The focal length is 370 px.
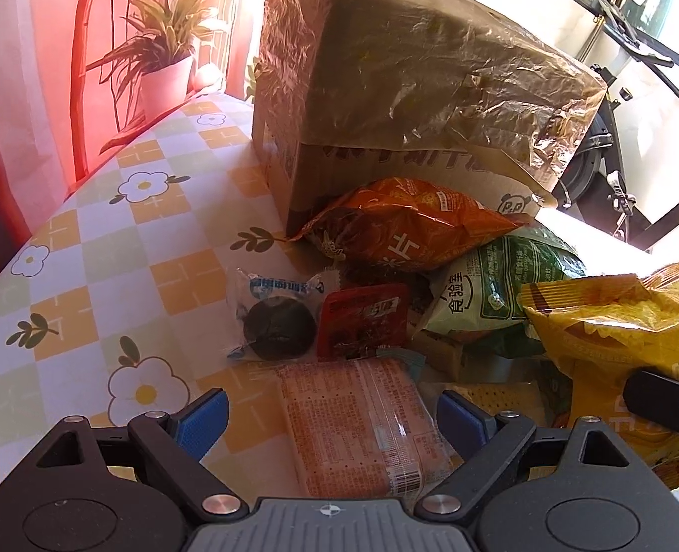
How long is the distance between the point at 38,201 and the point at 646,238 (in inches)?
58.81

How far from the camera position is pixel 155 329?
0.24 metres

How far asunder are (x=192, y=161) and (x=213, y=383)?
26.8 cm

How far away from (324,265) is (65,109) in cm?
34.3

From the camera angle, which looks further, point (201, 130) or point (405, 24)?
point (201, 130)

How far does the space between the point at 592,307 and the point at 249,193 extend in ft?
1.02

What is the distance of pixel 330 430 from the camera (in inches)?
6.98

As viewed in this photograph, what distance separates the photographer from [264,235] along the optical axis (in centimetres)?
32.4

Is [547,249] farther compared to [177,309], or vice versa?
[177,309]

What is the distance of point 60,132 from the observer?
1.014ft

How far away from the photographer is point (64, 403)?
18.5cm

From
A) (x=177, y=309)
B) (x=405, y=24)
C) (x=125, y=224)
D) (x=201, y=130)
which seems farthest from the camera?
(x=201, y=130)

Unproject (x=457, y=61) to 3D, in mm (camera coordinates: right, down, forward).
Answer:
(83, -152, 223)

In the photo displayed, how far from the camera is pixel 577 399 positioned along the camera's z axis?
0.16 metres

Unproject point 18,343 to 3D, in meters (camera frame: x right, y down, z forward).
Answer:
(-0.240, 0.044, 0.199)

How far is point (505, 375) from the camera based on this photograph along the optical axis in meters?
0.27

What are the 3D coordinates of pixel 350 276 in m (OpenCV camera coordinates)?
(0.008, 0.001, 0.273)

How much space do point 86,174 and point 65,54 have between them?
0.546 ft

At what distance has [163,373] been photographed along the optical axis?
220mm

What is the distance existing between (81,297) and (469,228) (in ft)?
0.93

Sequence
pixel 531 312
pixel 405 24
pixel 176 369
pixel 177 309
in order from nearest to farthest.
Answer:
pixel 531 312, pixel 405 24, pixel 176 369, pixel 177 309

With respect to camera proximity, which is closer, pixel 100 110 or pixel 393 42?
pixel 393 42

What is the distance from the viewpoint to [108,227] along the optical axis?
29.4 centimetres
